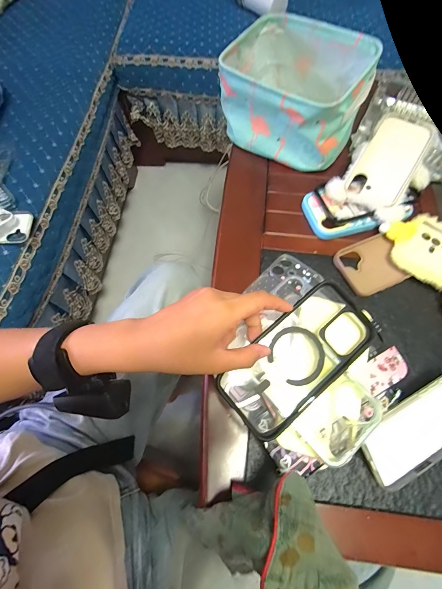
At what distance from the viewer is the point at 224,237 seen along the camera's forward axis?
0.421 meters

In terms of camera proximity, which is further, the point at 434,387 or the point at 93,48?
the point at 93,48

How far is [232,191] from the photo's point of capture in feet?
1.467

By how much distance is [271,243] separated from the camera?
1.369ft

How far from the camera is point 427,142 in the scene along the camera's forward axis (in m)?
0.405

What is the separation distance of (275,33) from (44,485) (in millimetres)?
707

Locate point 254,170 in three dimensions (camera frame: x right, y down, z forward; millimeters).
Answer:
(55, -207, 466)

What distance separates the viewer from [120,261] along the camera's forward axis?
99.8 centimetres

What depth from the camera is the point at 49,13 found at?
0.854 m

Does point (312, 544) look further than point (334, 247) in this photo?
No

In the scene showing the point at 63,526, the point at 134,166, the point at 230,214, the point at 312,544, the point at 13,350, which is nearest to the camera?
the point at 312,544

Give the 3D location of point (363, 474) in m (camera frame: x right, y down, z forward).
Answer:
(0.153, 0.193, 0.302)

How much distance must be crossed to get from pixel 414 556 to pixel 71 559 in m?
0.328

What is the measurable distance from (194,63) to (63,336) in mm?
903

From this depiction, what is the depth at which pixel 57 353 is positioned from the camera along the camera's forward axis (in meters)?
0.225

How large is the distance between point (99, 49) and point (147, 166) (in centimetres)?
39.2

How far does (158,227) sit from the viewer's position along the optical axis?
39.77 inches

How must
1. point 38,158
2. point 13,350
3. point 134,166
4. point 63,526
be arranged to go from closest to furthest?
point 13,350
point 63,526
point 38,158
point 134,166

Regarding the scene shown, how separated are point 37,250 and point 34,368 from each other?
18.34 inches

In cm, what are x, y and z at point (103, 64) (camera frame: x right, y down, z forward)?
(-33.9, -66.2, 80.2)

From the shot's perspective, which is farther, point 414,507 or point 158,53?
point 158,53

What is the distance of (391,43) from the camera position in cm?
76.4

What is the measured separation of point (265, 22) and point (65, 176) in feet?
1.700
